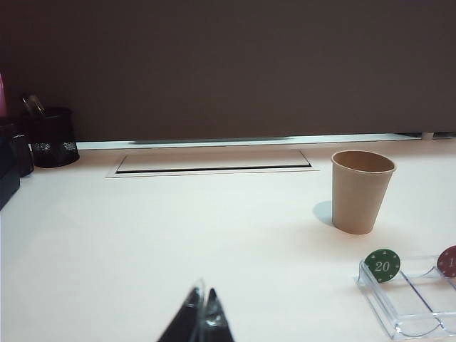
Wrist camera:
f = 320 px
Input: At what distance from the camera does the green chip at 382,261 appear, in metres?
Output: Maybe 0.330 metres.
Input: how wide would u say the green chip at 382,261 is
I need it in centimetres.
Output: Approximately 3.1 centimetres.
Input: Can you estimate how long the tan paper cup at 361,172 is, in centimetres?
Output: 10.8 centimetres or so.
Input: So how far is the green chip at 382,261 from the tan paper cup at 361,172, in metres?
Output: 0.101 metres
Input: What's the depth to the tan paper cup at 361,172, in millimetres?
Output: 375 millimetres, roughly.
